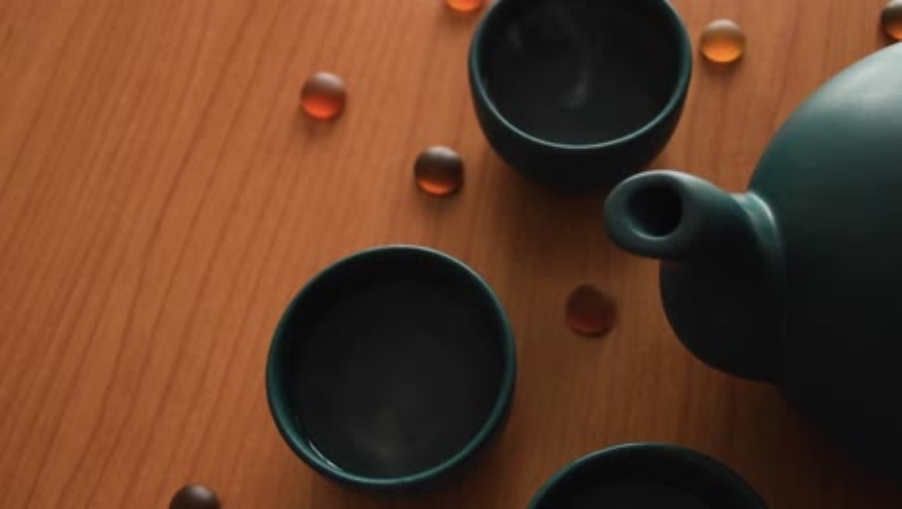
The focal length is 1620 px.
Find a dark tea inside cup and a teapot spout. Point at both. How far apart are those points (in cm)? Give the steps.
Dark tea inside cup: pixel (392, 367), depth ≈ 42.7 cm
Teapot spout: pixel (708, 265), depth ≈ 36.9 cm
Offset across the image ≈ 7.9 cm
Depth offset = 42.7 − 36.9 = 5.8 cm
Total distance = √(offset across the image² + depth offset²) = √(7.9² + 5.8²) = 9.8 cm
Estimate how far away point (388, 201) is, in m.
0.464
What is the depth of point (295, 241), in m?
0.460
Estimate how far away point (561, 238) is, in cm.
45.6
